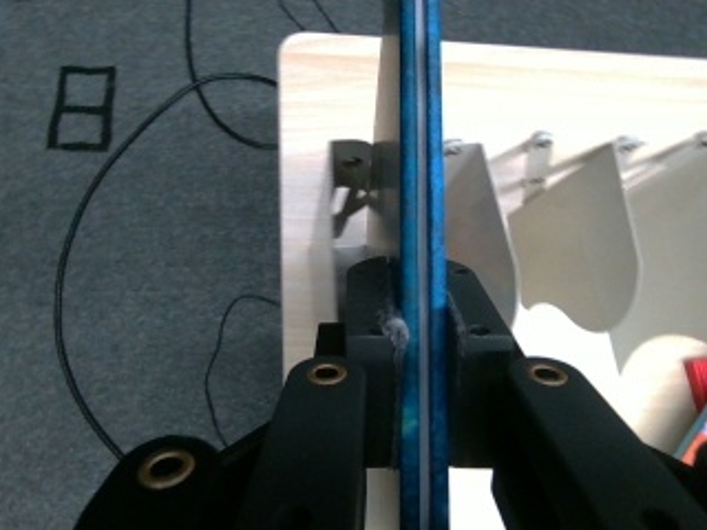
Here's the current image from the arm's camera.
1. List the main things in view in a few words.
Gripper, blue-edged object, metal dividers, tabletop, cables, carpet
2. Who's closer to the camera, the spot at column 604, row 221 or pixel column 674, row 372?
Pretty sure it's the spot at column 604, row 221.
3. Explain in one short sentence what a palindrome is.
A palindrome is a word or phrase that reads the same forwards and backwards.
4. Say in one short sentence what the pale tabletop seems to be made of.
It seems to be made of light wood or a wood-look laminate.
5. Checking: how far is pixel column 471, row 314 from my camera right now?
Somewhere near 3.2 inches.
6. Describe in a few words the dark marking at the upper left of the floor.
A black rectangle split in two
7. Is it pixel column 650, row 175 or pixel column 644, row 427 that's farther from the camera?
Pixel column 644, row 427, by depth.
